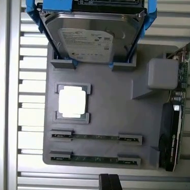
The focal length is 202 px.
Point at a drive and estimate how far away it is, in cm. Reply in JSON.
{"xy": [90, 33], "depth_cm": 21.9}
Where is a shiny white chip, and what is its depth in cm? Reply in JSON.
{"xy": [71, 102], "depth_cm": 32.2}
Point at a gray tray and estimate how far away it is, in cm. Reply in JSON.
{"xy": [103, 115], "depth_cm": 33.5}
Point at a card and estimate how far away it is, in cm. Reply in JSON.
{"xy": [172, 135], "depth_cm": 26.4}
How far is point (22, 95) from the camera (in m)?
0.344
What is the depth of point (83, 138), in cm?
33.7
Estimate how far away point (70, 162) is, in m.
0.340
